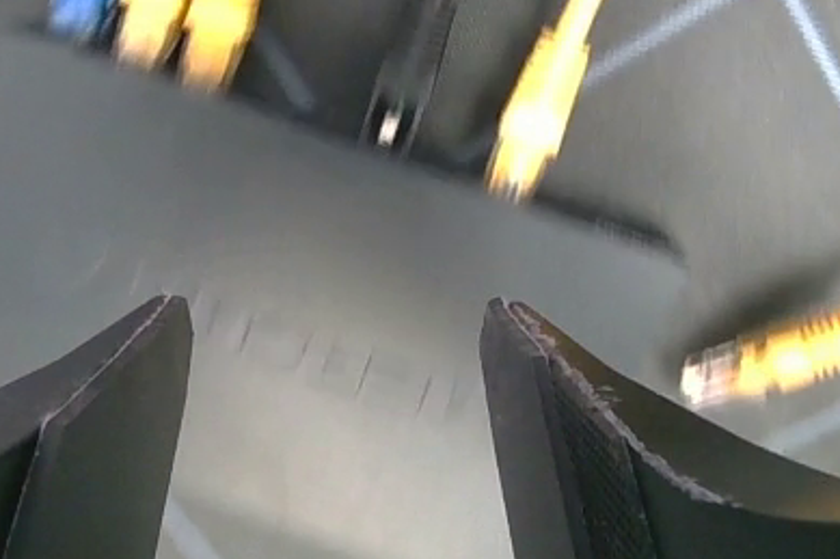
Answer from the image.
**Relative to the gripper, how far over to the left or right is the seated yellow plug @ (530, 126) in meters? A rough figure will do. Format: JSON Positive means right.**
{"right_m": 0.04}

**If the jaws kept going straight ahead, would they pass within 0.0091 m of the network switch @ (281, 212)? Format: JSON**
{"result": false}

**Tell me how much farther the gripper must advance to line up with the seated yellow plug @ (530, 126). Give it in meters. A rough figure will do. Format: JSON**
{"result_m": 0.05}

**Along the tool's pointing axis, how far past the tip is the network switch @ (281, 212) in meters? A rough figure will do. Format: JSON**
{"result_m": 0.04}

